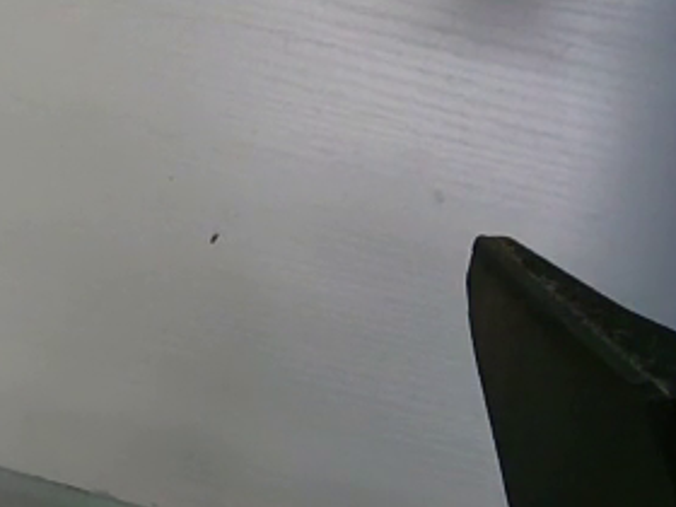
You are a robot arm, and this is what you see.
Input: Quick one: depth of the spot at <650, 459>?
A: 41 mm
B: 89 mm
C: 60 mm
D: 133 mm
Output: B
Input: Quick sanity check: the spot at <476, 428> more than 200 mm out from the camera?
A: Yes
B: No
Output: A
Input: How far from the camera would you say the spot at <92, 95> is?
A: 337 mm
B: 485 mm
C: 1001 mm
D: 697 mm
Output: A
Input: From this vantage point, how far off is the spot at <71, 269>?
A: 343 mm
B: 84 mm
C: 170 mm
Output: A
